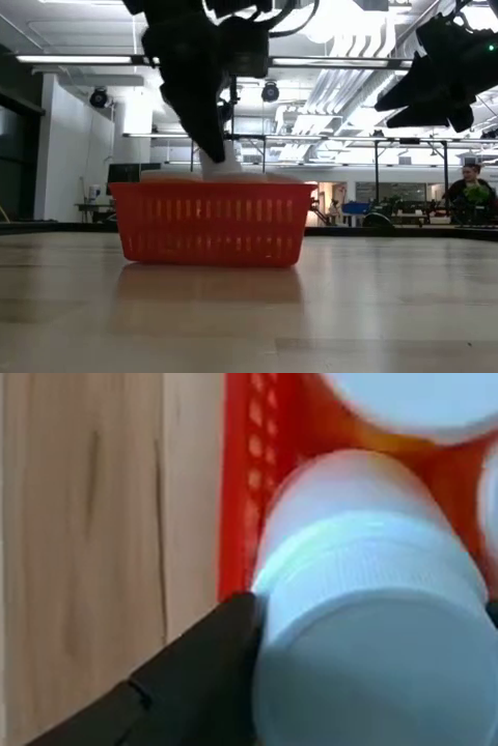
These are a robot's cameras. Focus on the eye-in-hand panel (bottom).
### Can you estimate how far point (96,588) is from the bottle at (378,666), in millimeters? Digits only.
121

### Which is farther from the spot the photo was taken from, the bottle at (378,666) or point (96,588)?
point (96,588)

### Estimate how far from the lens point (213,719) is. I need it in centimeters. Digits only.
7.7

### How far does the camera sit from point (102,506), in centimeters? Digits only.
19.2

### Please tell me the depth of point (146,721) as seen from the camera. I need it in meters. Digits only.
0.068

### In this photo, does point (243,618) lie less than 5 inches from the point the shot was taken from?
Yes

